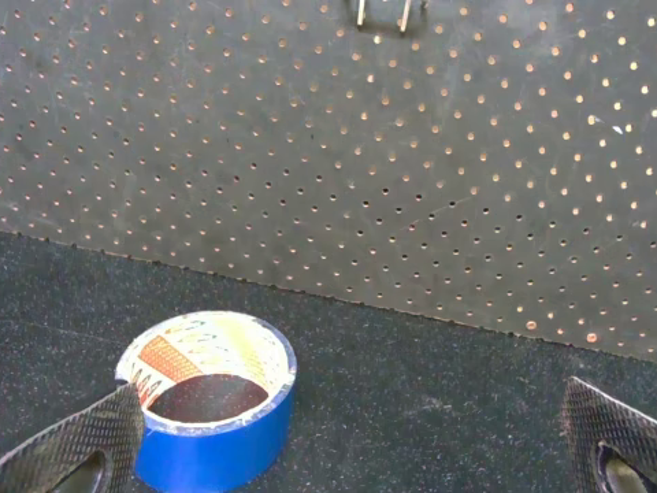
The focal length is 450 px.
Prompt: which way to nudge the arm for the tape roll @ column 210, row 456, left or right
Tell me briefly.
Response: Should be left.

Prompt: how far forward along the tool axis is the tape roll @ column 210, row 456 relative to the finger tips
(Unit: mm) Answer in a sentence.
Response: That'd be 67 mm.

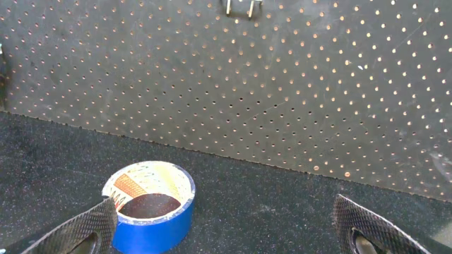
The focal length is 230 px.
Prompt: which way to nudge the arm for the blue tape roll @ column 145, row 236, left or right
Tell me briefly.
Response: Should be left.

Prompt: how far forward along the tool axis is the pegboard @ column 305, row 88 relative to the finger tips
(Unit: mm) Answer in a sentence.
Response: That'd be 241 mm.

